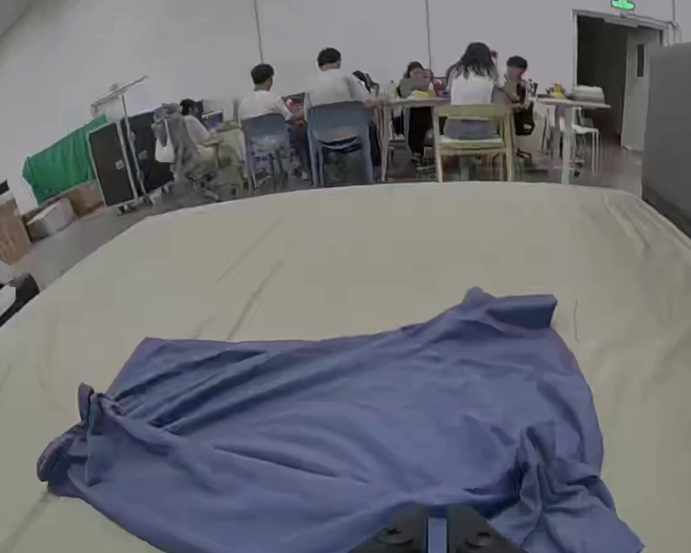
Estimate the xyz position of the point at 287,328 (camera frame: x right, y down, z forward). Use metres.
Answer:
(-0.091, 0.077, 0.606)

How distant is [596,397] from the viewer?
0.359 meters

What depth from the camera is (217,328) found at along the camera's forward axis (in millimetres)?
644

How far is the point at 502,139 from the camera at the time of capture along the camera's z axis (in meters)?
2.670

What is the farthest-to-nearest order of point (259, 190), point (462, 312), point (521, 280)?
point (259, 190)
point (521, 280)
point (462, 312)

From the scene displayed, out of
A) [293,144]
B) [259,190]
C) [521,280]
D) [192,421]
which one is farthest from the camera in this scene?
[259,190]

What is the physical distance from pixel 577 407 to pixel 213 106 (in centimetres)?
728.9

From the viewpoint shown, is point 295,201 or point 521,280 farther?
point 295,201

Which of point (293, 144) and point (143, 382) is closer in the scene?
point (143, 382)

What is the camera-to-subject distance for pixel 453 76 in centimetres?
264.0

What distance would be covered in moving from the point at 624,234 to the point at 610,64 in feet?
21.581

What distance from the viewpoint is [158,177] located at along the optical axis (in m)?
5.406

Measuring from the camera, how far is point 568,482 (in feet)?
0.825

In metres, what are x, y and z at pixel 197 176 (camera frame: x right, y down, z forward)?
(-1.583, -1.085, 3.985)

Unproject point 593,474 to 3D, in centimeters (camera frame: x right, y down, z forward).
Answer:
(20.0, 15.9, 24.6)

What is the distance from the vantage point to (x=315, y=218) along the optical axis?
3.624ft

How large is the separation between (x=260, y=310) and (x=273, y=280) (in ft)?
0.377

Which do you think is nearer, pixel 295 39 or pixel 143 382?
pixel 143 382

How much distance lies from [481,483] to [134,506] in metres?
0.359

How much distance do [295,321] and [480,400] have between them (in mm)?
328

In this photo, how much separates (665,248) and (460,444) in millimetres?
709

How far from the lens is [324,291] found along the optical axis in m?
0.690

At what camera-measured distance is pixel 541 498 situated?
246mm
